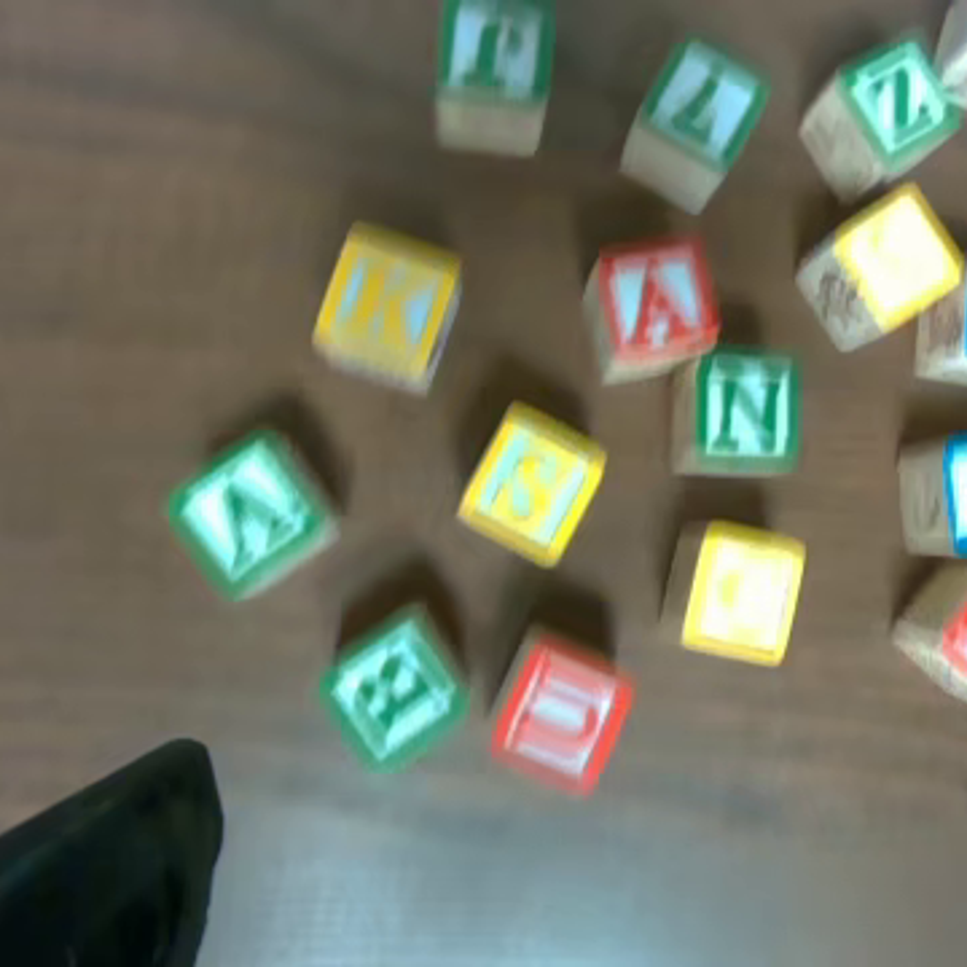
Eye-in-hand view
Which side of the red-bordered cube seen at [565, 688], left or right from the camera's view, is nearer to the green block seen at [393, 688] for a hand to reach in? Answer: Left.
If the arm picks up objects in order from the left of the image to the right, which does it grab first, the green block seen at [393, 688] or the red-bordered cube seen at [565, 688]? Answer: The green block.
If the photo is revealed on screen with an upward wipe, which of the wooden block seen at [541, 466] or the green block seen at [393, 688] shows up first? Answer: The green block.
